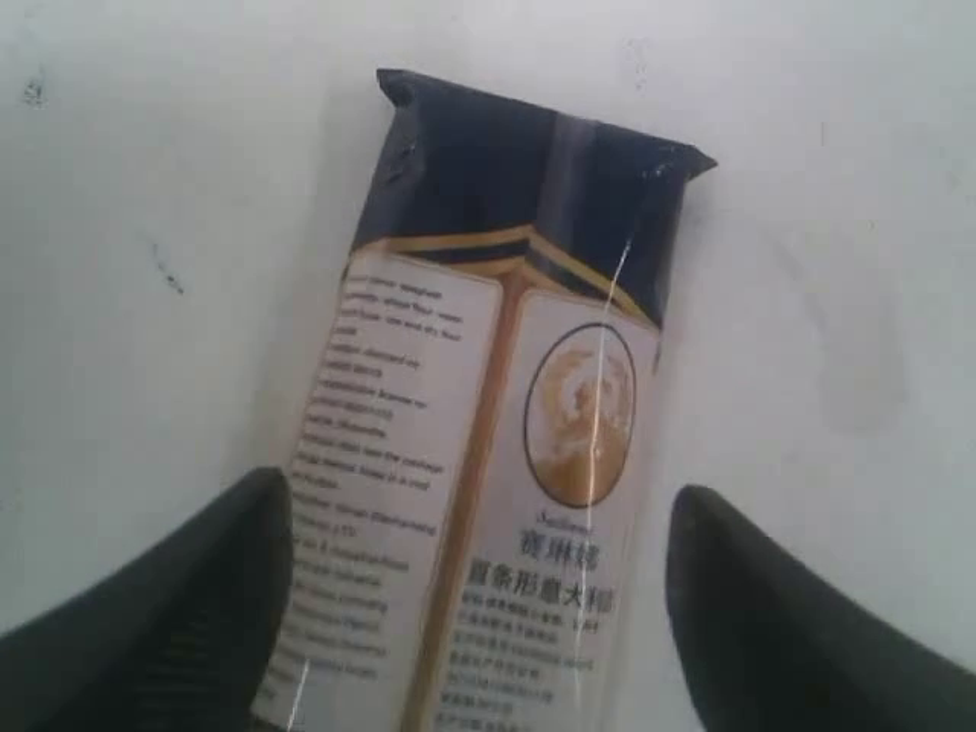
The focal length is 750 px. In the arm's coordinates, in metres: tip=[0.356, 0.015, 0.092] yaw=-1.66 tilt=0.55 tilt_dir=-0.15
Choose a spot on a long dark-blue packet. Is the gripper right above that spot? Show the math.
Long dark-blue packet: at (488, 414)
Where the gripper would land: (468, 514)
Gap right in the image ≈ 0.005 m
Gap up in the image ≈ 0.025 m
Image right, in the arm's axes = (cos(yaw), sin(yaw)) = (cos(-1.66), sin(-1.66)) = (-0.089, -0.996)
Image up, in the arm's axes = (-sin(yaw), cos(yaw)) = (0.996, -0.089)
Move = gap right × image right + gap up × image up = 0.005 × (-0.089, -0.996) + 0.025 × (0.996, -0.089) = (0.024, -0.007) m
Goal = tip + move = (0.356, 0.015) + (0.024, -0.007) = (0.380, 0.008) m
Length of the move = √(0.024² + (-0.007)²) = 0.025 m
Lined up (within 0.02 m)? 0.025 ≥ 0.02, so no
